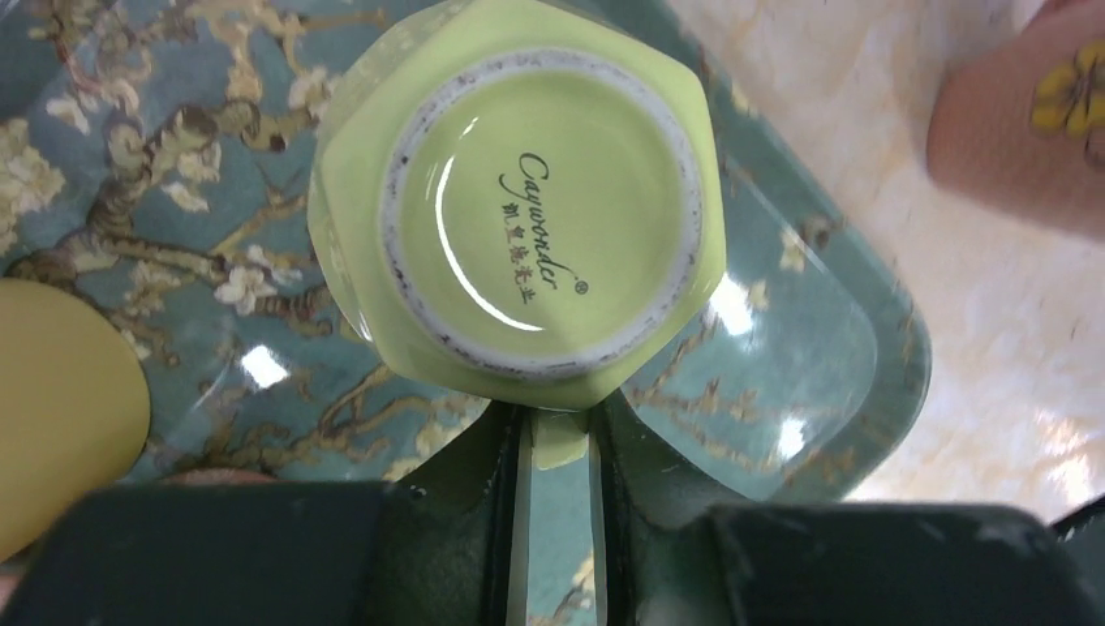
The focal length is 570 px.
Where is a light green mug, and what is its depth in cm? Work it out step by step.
Pixel: (516, 202)
Endpoints: (316, 159), (724, 241)
Span in pixels = √((724 − 316)² + (241 − 159)²) = 416 px
Real span ≈ 6.2 cm
Distance = focal length × real span / span in pixels = 570 × 6.2 / 416 = 8.5 cm
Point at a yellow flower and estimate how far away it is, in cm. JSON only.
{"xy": [1069, 104], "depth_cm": 14.6}
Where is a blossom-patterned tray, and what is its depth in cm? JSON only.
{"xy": [167, 91], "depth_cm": 17.3}
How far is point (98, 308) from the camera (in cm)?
18.4
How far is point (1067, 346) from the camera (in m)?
0.240
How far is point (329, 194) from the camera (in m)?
0.080
